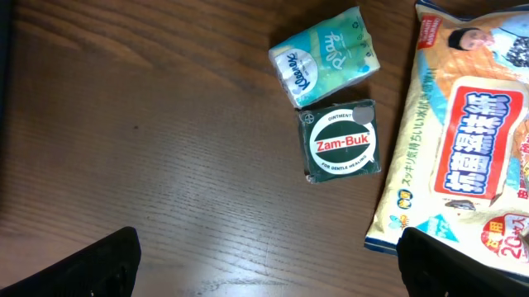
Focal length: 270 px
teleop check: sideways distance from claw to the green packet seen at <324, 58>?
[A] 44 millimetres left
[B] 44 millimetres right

B

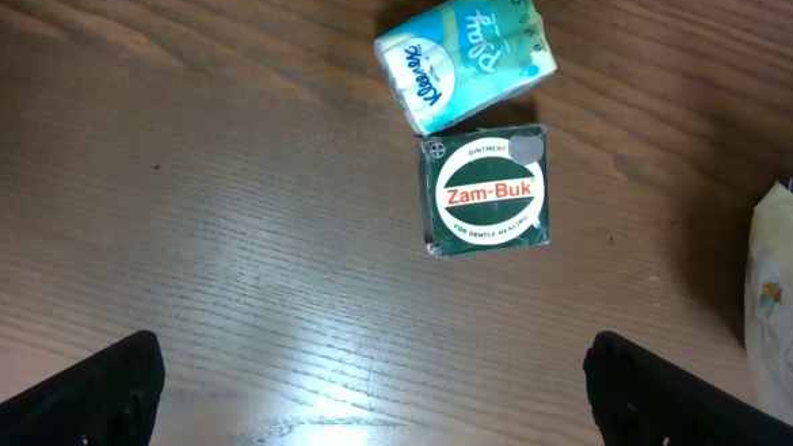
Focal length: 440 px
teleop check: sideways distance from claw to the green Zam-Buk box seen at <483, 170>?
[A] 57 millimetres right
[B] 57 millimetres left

A

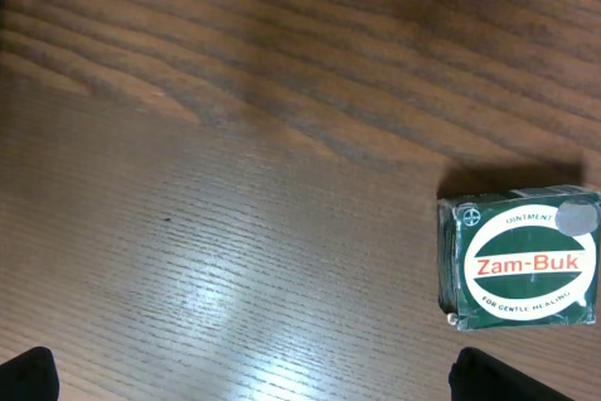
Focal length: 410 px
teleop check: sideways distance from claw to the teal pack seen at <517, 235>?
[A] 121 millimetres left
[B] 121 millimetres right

B

